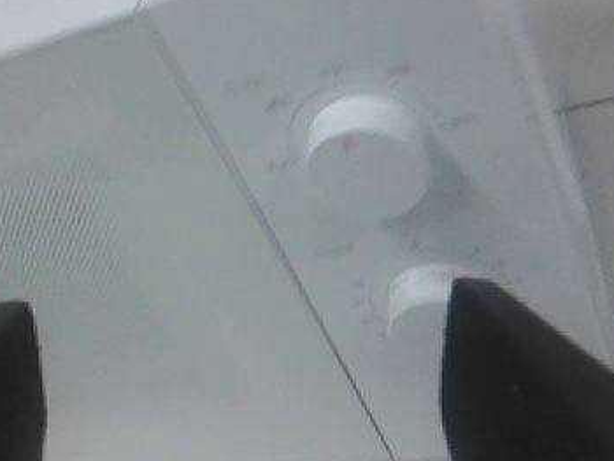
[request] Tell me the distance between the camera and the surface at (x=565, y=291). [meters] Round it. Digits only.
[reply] 0.30
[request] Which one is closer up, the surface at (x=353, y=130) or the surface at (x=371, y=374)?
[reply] surface at (x=353, y=130)
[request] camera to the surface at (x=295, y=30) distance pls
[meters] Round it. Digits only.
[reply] 0.24
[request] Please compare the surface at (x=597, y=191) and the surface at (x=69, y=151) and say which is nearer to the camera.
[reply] surface at (x=69, y=151)
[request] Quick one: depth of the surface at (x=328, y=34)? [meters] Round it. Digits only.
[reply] 0.24
